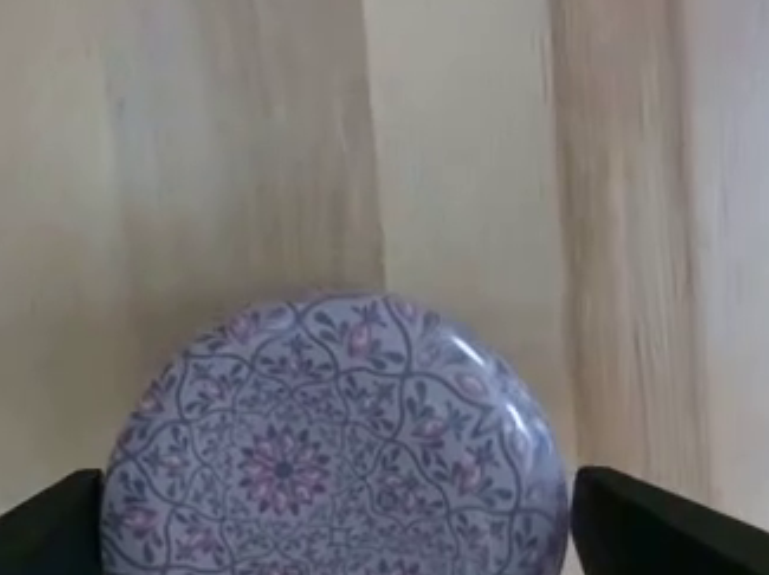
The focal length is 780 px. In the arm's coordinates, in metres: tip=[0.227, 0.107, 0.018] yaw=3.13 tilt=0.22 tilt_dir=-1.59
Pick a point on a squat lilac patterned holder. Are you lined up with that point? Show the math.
Squat lilac patterned holder: pixel (334, 514)
Spot straight below the gripper: (363, 513)
Gap right in the image ≈ -0.005 m
Gap up in the image ≈ 0.003 m
Image right, in the arm's axes = (cos(yaw), sin(yaw)) = (cos(3.13), sin(3.13)) = (-1.000, 0.012)
Image up, in the arm's axes = (-sin(yaw), cos(yaw)) = (-0.012, -1.000)
Move = gap right × image right + gap up × image up = -0.005 × (-1.000, 0.012) + 0.003 × (-0.012, -1.000) = (0.005, -0.003) m
New position = tip + move = (0.227, 0.107) + (0.005, -0.003) = (0.232, 0.104) m
Length of the move = √(0.005² + (-0.003)²) = 0.006 m
Lined up (within 0.02 m)? 0.006 < 0.02, so yes
